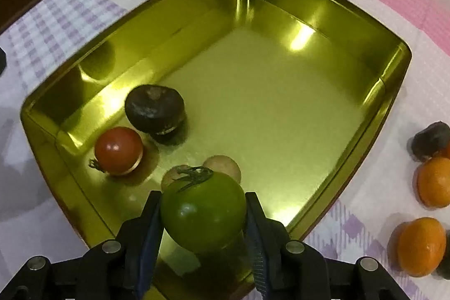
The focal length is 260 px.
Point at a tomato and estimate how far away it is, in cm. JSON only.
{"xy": [204, 206], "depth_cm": 9.3}
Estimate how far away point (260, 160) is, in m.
0.162
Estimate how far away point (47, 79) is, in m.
0.151
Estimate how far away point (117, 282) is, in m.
0.065
